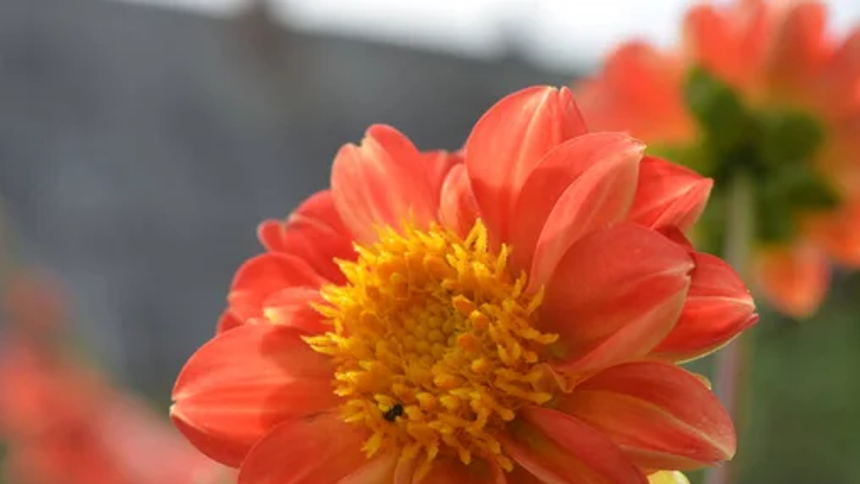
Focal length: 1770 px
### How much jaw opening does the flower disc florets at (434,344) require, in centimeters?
Around 3.5 cm, I'd say.

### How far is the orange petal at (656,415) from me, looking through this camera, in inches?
It's 9.8 in away.

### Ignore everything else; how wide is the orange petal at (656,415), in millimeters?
Approximately 15 mm.

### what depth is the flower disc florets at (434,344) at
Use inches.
It's about 11.1 in away.

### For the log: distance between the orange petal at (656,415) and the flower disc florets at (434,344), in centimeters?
It's about 4.6 cm.

